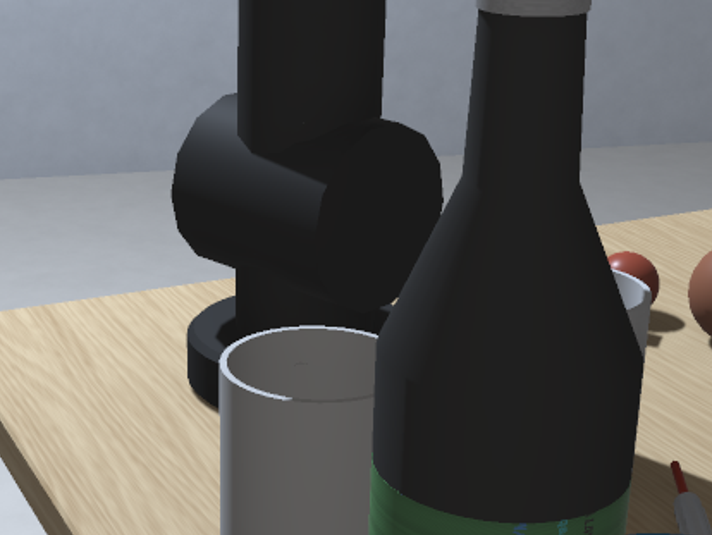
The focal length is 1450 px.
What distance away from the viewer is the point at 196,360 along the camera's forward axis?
81.8cm

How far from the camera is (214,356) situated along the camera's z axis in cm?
80.4

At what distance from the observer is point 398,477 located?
16.25 inches

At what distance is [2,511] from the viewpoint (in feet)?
6.282

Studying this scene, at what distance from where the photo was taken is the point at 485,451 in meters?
0.393

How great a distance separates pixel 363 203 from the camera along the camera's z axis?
77.2cm

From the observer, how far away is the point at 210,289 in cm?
100.0

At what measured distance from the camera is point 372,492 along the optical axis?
17.02 inches

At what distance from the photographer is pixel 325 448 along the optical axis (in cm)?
58.1
